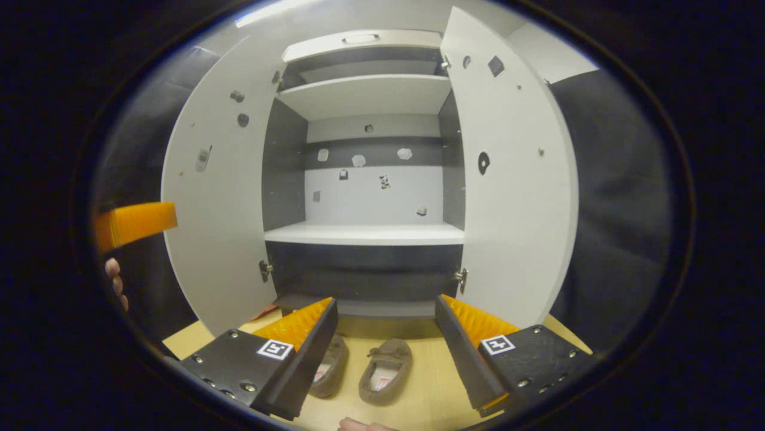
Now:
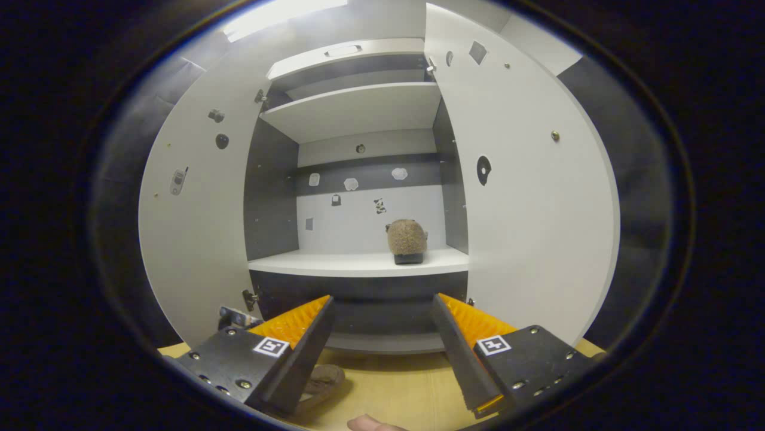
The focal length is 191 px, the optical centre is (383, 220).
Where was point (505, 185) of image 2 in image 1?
[501, 181]
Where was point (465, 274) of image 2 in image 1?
[460, 247]
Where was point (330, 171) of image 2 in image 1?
[338, 148]
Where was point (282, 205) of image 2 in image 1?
[292, 178]
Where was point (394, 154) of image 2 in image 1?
[401, 136]
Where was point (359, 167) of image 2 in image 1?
[367, 146]
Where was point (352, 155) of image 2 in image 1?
[361, 134]
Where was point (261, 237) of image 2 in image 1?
[273, 209]
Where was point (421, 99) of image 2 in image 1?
[432, 90]
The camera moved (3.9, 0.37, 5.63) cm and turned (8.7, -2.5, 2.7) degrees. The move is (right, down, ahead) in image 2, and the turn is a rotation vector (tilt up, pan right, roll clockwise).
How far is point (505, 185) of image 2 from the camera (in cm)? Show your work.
Same point in image 1: (501, 181)
Lens distortion: too large to triangulate
Depth ≈ 17.2 cm
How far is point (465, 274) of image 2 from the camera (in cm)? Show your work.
Same point in image 1: (460, 247)
Lens distortion: too large to triangulate
Depth ≈ 32.4 cm
